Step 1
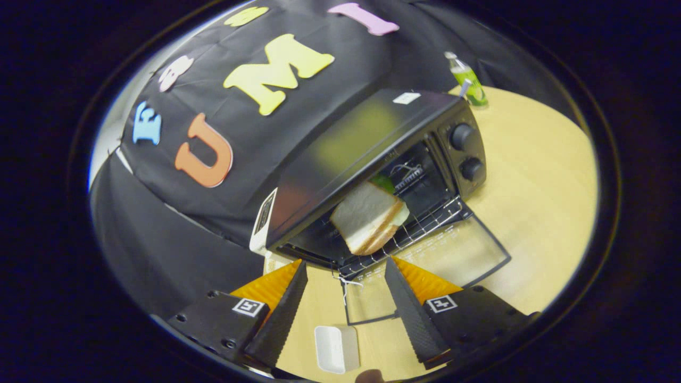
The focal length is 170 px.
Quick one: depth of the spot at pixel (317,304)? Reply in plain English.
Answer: 300 millimeters.
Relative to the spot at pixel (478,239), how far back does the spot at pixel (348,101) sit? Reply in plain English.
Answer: It's 328 millimeters deeper.
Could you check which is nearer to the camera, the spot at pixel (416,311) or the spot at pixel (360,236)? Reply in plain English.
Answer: Should be the spot at pixel (416,311).
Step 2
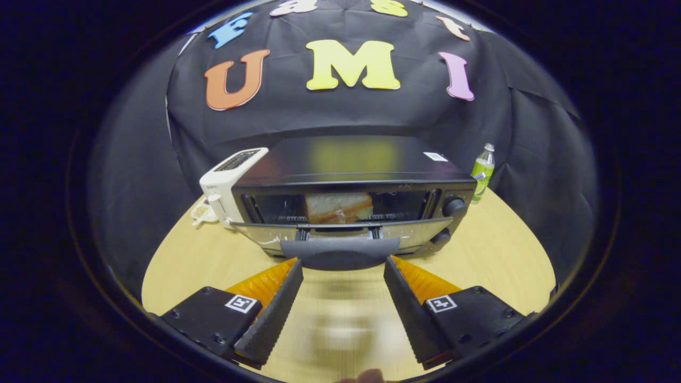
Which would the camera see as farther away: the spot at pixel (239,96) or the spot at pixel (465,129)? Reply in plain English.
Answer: The spot at pixel (465,129) sits farther back.
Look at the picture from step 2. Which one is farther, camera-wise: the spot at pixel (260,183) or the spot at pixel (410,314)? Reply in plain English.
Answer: I think the spot at pixel (260,183).
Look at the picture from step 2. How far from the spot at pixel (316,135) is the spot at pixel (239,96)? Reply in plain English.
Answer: It comes to 409 millimeters.
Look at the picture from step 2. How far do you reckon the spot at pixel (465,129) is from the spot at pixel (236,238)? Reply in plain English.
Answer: roughly 1022 millimeters
